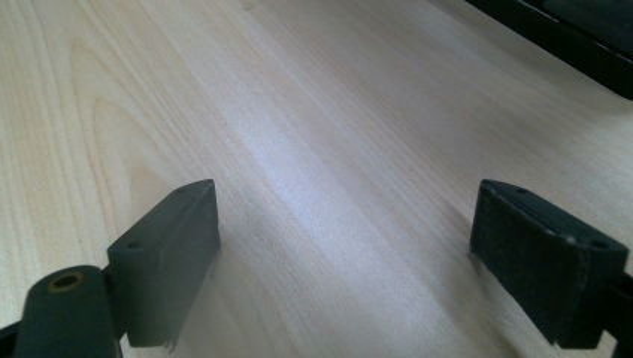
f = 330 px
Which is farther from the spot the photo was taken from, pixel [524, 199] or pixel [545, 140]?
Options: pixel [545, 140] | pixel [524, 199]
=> pixel [545, 140]
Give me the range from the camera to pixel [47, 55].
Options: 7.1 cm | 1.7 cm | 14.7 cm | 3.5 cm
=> 14.7 cm
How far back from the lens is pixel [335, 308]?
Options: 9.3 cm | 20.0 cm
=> 9.3 cm
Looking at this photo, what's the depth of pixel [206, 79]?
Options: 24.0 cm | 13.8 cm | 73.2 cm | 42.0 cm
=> 13.8 cm
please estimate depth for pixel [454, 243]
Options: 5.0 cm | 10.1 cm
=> 10.1 cm
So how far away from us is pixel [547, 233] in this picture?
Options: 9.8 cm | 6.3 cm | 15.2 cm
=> 6.3 cm
